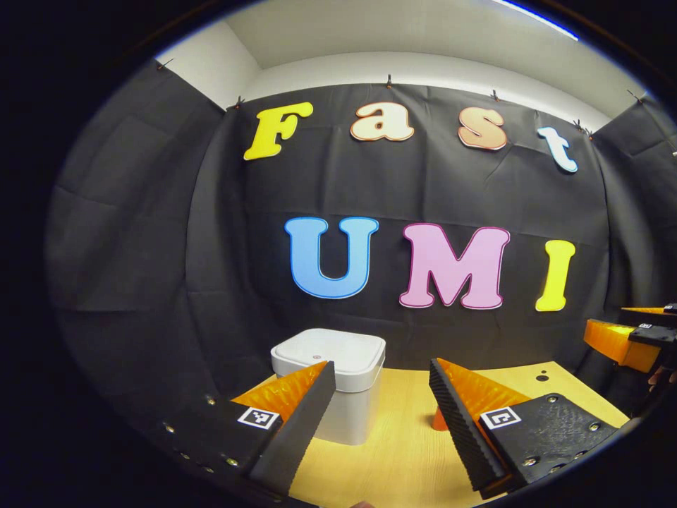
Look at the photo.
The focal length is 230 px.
What's the as-the-crow-flies distance from point (293,188) to point (429,108)?
[a] 65.5 centimeters [b] 377.1 centimeters [c] 210.4 centimeters [d] 117.4 centimeters
[a]
What's the as-the-crow-flies distance from point (236,125) to point (452,422)?
[a] 29.6 centimeters [b] 61.9 centimeters [c] 129.9 centimeters
[c]
What's the as-the-crow-flies distance from point (527,203) to point (413,182)?
[a] 12.0 centimeters [b] 22.7 centimeters [c] 42.6 centimeters [d] 80.2 centimeters
[c]
does the camera sit more than 200 centimeters from point (293,188)
[a] No [b] Yes
[a]
In terms of depth, which comes first from the camera: point (452,422) or point (413,182)?
[a] point (452,422) [b] point (413,182)
[a]
